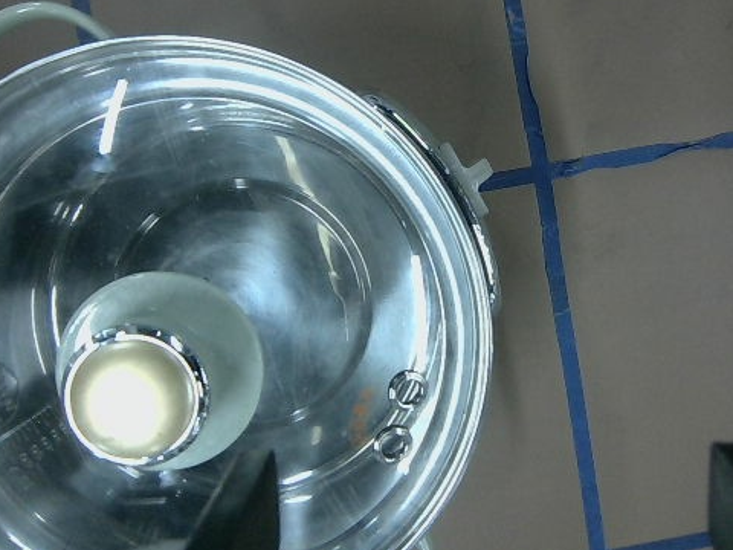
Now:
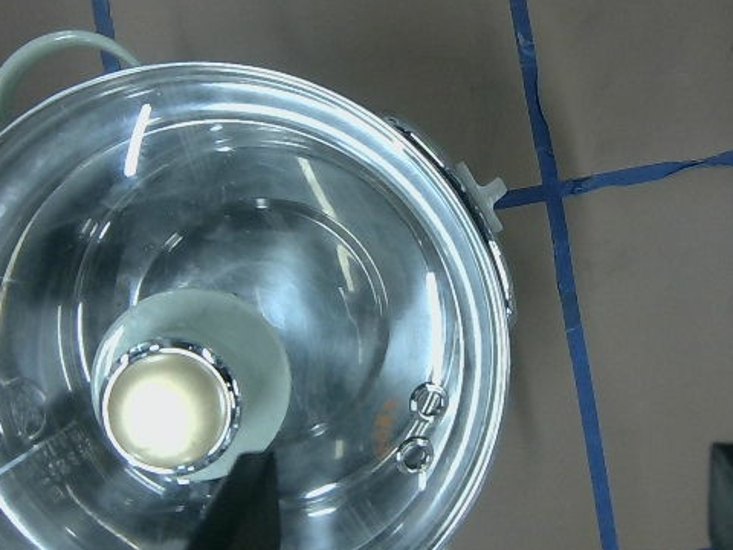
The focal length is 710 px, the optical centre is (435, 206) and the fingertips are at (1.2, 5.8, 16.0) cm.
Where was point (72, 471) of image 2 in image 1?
[44, 457]
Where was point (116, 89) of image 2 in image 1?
[82, 64]
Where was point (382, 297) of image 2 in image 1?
[365, 280]
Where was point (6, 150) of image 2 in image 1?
out of view
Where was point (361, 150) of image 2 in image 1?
[340, 129]
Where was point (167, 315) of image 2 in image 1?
[133, 301]
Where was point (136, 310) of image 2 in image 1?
[103, 295]
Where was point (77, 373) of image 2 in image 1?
[51, 357]
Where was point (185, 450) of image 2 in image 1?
[151, 439]
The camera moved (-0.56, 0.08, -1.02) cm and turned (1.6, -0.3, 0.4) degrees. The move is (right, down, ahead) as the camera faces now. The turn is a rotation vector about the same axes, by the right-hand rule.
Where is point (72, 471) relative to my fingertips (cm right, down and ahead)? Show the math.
Same point in image 1: (44, 457)
Lens distortion: small
With the camera's turn undone = (44, 457) rotated by (-1.6, 0.3, -0.4) degrees = (47, 482)
Shift in x = 47 - 72 = -25 px
Pixels from centre = 47 - 435 = -388 px
Depth = (focal length * move right - pixels from centre * move ahead) / shift = (710 * (-0.56) - (-388) * (-1.02)) / (-25) = (-397.6 - 395.76) / (-25) = -793.36 / (-25) = 31.7 cm
Right of the camera = (x - centre x) * depth / focal length = (72 - 435) * 31.7 / 710 = -16.2 cm
Down from the camera = (y - centre y) * depth / focal length = (471 - 206) * 31.7 / 710 = 11.8 cm
From the fingertips = (right, down, depth) - fingertips = (-16.2, 11.8, 31.7) - (1.2, 5.8, 16.0) = (-17.4, 6.0, 15.7) cm
Is that point where the fingertips would close? no
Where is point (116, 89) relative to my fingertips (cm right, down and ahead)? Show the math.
Same point in image 1: (82, 64)
Lens distortion: small
With the camera's turn undone = (82, 64) rotated by (-1.6, 0.3, -0.4) degrees = (88, 87)
Shift in x = 88 - 116 = -28 px
Pixels from centre = 88 - 435 = -347 px
Depth = (focal length * move right - pixels from centre * move ahead) / shift = (710 * (-0.56) - (-347) * (-1.02)) / (-28) = (-397.6 - 353.94) / (-28) = -751.54 / (-28) = 26.8 cm
Right of the camera = (x - centre x) * depth / focal length = (116 - 435) * 26.8 / 710 = -12.0 cm
Down from the camera = (y - centre y) * depth / focal length = (89 - 206) * 26.8 / 710 = -4.4 cm
From the fingertips = (right, down, depth) - fingertips = (-12.0, -4.4, 26.8) - (1.2, 5.8, 16.0) = (-13.2, -10.2, 10.8) cm
Is that point where the fingertips would close? no
